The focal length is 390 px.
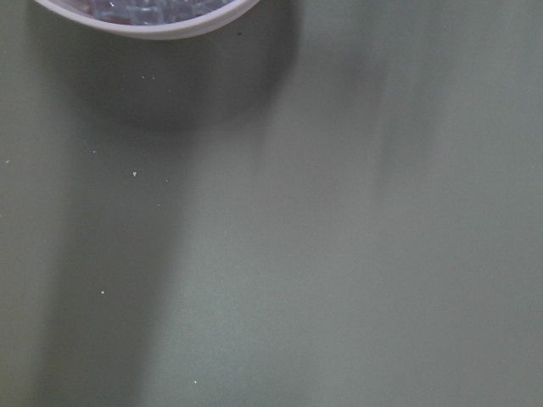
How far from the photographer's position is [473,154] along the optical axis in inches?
11.97

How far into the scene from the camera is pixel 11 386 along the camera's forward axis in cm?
31.8

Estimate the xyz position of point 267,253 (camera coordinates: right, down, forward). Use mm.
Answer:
(-4, 41, 310)

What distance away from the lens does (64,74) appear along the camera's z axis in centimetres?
29.5

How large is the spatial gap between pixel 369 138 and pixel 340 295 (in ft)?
0.413

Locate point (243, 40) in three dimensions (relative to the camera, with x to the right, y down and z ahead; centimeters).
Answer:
(-2.2, -12.2, 29.4)

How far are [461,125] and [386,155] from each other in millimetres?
62

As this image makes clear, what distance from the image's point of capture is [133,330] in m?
0.315

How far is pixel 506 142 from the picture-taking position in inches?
11.94

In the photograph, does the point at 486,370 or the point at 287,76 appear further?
the point at 486,370

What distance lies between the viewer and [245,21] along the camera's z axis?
0.962 ft

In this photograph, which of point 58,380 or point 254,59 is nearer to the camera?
point 254,59

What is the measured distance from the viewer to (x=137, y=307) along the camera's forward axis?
12.33 inches

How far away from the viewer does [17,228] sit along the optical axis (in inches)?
12.06

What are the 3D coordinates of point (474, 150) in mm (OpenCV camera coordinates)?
(156, -40, 304)

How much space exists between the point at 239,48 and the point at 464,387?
32.6 centimetres

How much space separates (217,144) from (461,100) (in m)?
0.190

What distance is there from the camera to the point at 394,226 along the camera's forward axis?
1.013ft

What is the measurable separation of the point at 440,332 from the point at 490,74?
0.207 metres

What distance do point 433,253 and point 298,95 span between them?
0.163 meters
